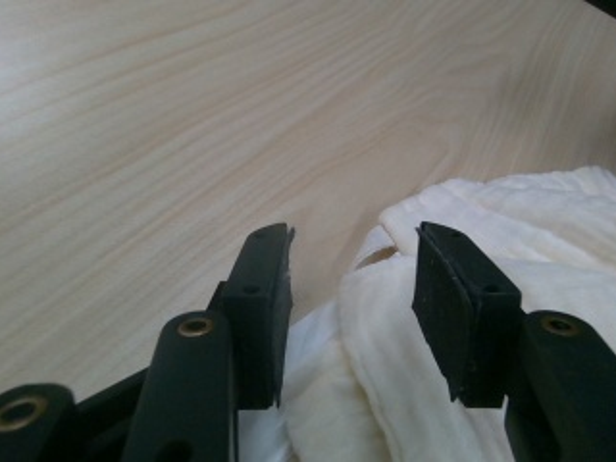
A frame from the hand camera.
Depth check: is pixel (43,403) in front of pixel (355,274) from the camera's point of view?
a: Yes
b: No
a
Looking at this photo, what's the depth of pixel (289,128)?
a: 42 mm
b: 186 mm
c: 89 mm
b
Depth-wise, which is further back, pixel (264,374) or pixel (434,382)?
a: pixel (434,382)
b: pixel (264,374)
a
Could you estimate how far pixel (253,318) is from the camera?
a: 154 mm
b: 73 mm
b
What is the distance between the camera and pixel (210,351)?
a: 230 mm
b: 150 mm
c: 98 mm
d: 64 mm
d
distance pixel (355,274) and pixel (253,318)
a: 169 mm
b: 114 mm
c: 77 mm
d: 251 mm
c
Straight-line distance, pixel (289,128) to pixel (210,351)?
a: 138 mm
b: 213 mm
a
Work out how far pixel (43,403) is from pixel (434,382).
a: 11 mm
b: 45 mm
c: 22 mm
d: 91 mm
d
